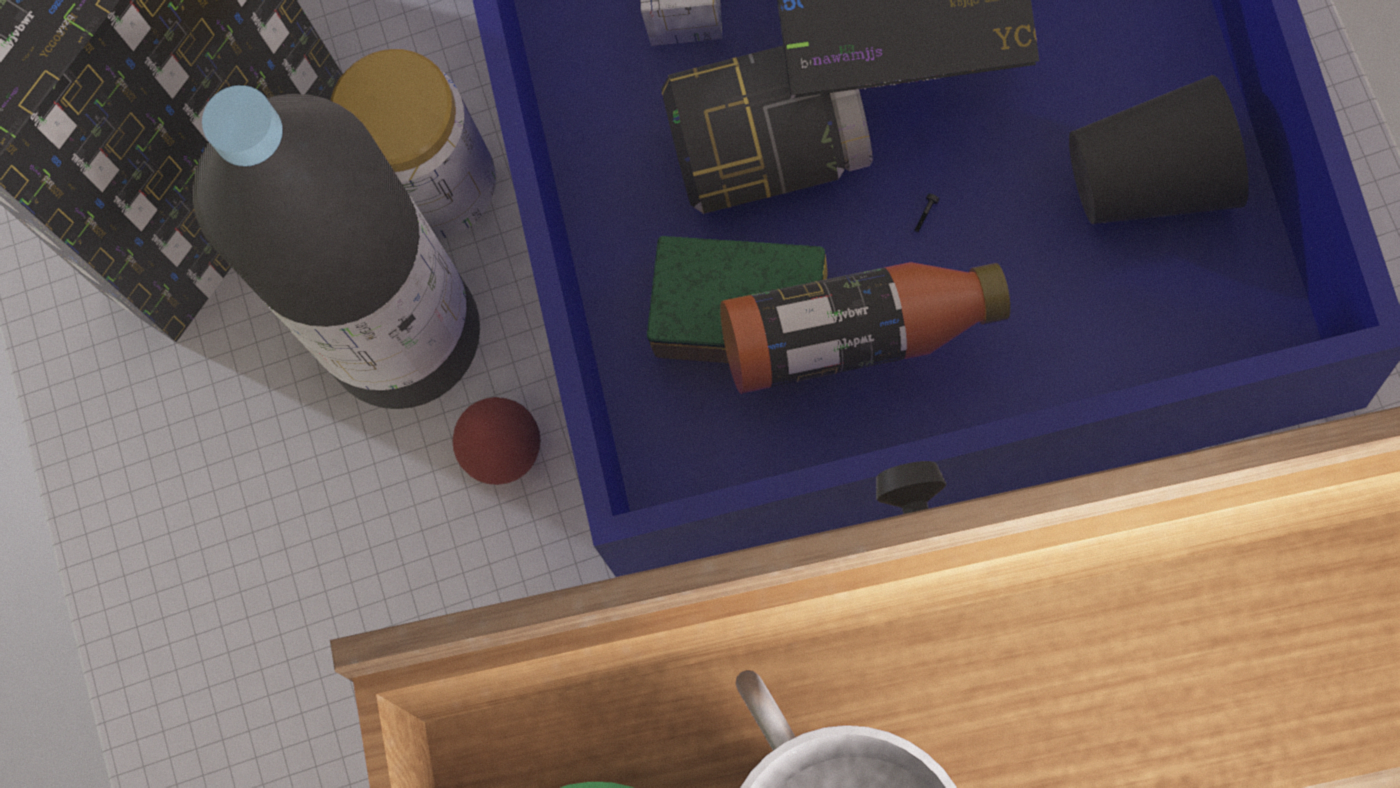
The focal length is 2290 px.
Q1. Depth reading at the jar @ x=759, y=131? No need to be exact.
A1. about 119 cm

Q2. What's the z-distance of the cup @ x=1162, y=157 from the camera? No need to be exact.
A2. about 117 cm

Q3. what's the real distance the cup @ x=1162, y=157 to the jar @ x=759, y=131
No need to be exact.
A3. about 21 cm

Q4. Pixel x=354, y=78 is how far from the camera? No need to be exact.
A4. about 117 cm

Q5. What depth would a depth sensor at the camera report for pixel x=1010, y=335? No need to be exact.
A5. about 122 cm

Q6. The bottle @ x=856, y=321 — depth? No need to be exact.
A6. about 115 cm

